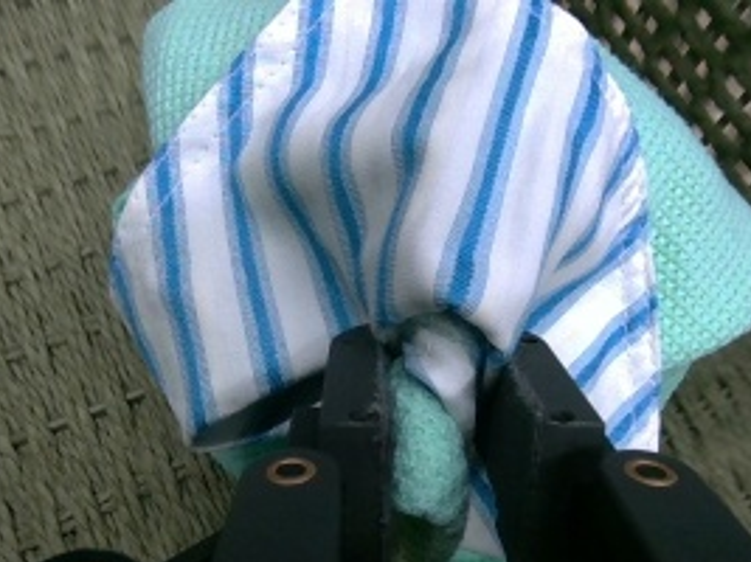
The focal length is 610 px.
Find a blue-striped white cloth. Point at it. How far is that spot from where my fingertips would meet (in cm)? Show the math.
Where the fingertips would meet: pixel (431, 377), depth ≈ 11.4 cm
Blue-striped white cloth: pixel (389, 186), depth ≈ 9.1 cm
Forward = object depth - fingertip depth = 9.1 - 11.4 = -2.3 cm
Right of the fingertips ≈ -0.8 cm
Down from the fingertips ≈ -3.0 cm
Straight-line distance = √(forward² + right² + down²) = √((-2.3)² + (-0.8)² + (-3.0)²) = 3.9 cm
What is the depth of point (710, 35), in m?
0.175
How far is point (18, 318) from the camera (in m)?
0.177
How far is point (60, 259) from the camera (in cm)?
18.5
